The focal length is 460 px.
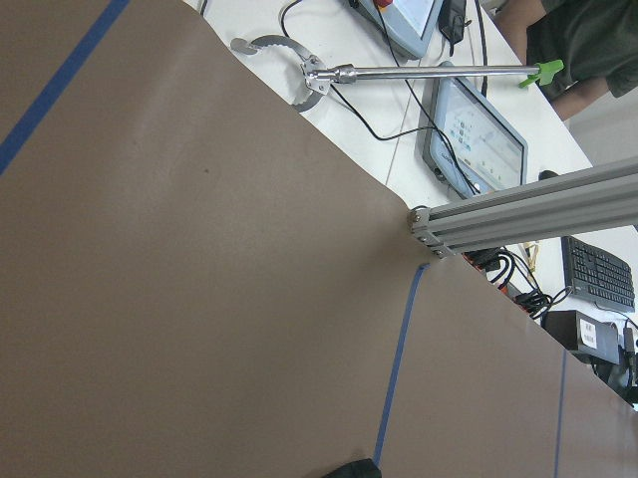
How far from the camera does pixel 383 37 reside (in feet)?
2.490

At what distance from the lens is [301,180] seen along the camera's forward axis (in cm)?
45.4

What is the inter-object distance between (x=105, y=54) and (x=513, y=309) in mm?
612

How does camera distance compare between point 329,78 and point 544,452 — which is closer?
point 329,78

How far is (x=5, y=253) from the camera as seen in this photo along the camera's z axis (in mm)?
285

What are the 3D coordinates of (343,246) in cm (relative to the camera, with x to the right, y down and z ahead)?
(2.5, 0.5, 47.6)

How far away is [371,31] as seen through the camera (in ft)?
2.433

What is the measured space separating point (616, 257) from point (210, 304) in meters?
1.328

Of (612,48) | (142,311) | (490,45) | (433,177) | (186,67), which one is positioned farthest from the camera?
(612,48)

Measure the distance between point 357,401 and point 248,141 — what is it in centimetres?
26.9

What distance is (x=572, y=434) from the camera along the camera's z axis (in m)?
0.750

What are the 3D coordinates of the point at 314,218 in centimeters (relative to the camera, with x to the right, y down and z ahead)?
(-0.5, -2.3, 45.7)

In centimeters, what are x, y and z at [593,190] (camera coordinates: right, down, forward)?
(23.7, -4.4, 40.0)

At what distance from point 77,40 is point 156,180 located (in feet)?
0.370

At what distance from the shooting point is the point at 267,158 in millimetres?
430

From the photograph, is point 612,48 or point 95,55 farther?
point 612,48

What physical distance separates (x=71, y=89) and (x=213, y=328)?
0.666 ft

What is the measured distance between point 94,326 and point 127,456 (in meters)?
0.091

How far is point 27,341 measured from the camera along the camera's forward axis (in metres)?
0.286

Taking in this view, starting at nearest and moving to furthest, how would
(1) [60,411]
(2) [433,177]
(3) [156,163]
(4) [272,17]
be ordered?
(1) [60,411] < (3) [156,163] < (4) [272,17] < (2) [433,177]

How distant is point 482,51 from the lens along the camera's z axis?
3.159 feet

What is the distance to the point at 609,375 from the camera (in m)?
1.045

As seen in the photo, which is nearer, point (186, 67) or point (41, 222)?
point (41, 222)
